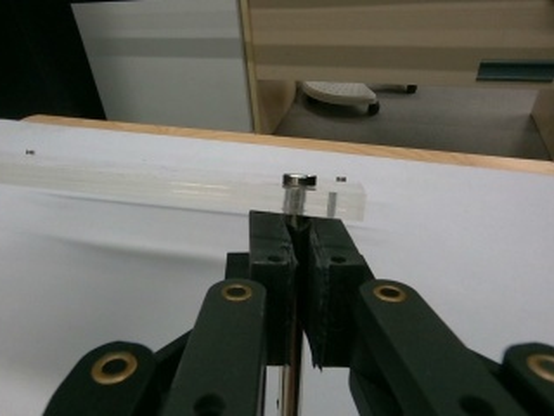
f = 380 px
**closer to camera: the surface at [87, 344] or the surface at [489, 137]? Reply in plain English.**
Out of the surface at [87, 344] and the surface at [489, 137], closest to the camera is the surface at [87, 344].

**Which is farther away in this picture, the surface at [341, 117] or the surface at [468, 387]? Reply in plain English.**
Between the surface at [341, 117] and the surface at [468, 387], the greater distance from the camera belongs to the surface at [341, 117].

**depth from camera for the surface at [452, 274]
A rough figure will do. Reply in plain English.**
Relative to the camera, the surface at [452, 274] sits at a depth of 28 centimeters.

